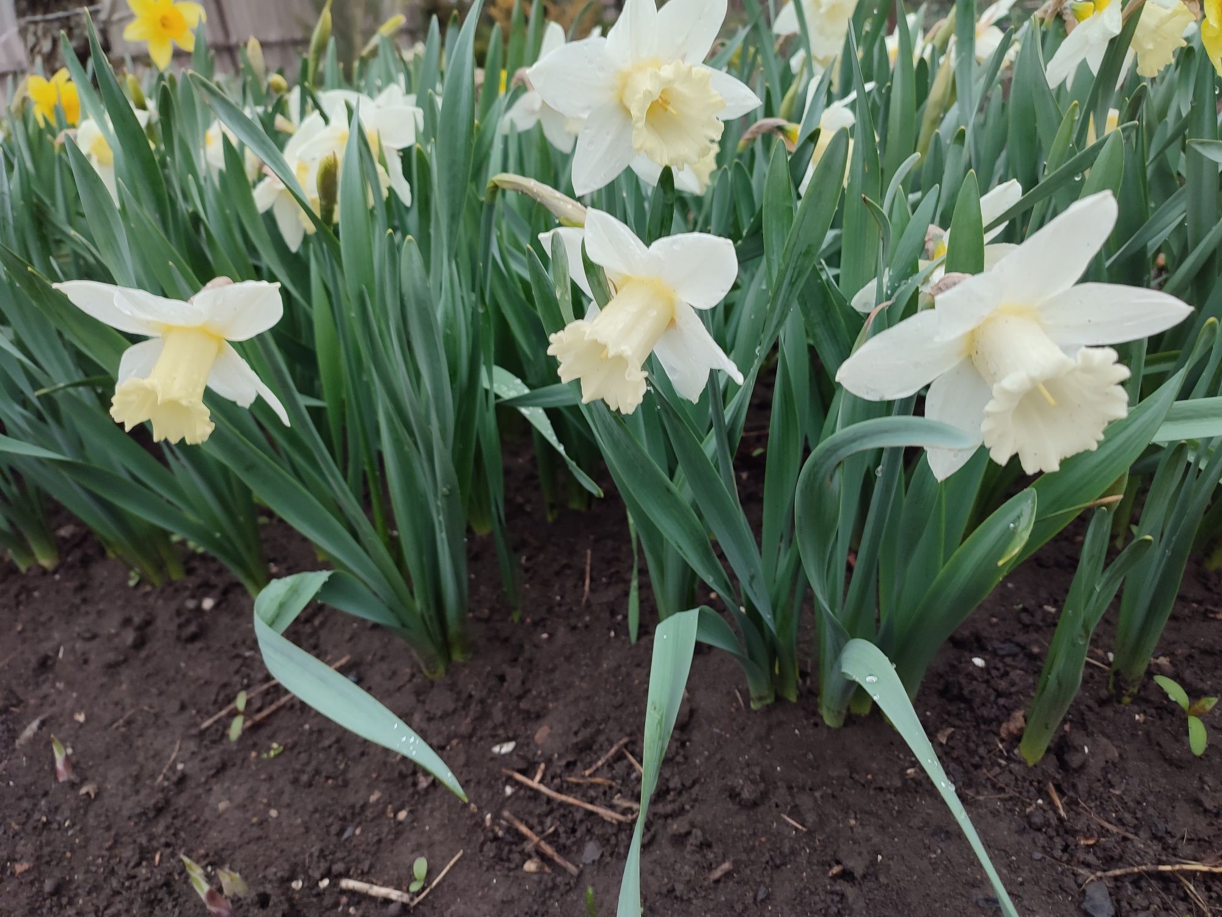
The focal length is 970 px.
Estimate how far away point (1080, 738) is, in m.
0.365
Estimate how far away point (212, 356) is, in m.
0.295
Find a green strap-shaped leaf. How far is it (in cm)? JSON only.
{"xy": [330, 680], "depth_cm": 28.6}
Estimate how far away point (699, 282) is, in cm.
25.6
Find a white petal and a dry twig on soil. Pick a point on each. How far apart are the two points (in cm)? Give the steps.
White petal: at (1108, 314), depth ≈ 22.4 cm
Dry twig on soil: at (567, 798), depth ≈ 37.9 cm
Difference in the image plane ≈ 21.3 cm
Depth difference = 37.9 - 22.4 = 15.5 cm
Total distance = √(difference in the image plane² + depth difference²) = √(21.3² + 15.5²) = 26.3 cm
